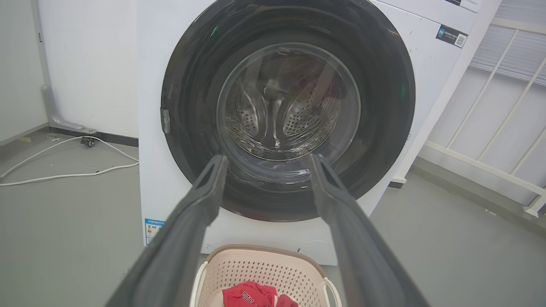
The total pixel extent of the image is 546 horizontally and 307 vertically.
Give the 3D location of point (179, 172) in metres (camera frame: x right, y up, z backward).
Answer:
(-0.213, -0.057, -0.487)

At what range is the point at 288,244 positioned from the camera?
0.625 m

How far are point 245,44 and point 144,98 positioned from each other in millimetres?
222

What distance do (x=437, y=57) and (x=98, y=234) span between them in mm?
1006

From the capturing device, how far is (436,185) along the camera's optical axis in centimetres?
150.3

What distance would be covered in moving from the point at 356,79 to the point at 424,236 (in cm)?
98.2

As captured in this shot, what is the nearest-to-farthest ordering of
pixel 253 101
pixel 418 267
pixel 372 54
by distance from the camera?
1. pixel 372 54
2. pixel 253 101
3. pixel 418 267

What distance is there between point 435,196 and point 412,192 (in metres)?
0.184

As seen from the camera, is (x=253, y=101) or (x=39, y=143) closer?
(x=253, y=101)

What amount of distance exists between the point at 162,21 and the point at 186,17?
1.62 inches

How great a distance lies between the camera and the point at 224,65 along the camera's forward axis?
0.384 m

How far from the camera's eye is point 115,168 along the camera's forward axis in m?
0.914

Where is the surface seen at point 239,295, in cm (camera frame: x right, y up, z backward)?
(-8.0, -36.9, -51.7)

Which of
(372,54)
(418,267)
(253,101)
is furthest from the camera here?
(418,267)

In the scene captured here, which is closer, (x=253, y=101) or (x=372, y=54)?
(x=372, y=54)

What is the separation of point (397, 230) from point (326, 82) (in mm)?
895

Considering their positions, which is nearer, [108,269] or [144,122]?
[144,122]

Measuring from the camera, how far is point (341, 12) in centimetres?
33.1

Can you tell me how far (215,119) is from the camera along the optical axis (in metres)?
0.445

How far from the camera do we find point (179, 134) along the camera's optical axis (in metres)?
0.413

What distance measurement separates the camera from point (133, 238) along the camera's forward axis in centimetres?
64.8

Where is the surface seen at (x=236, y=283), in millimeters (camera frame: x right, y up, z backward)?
(-93, -371, -569)

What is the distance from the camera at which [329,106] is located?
472mm
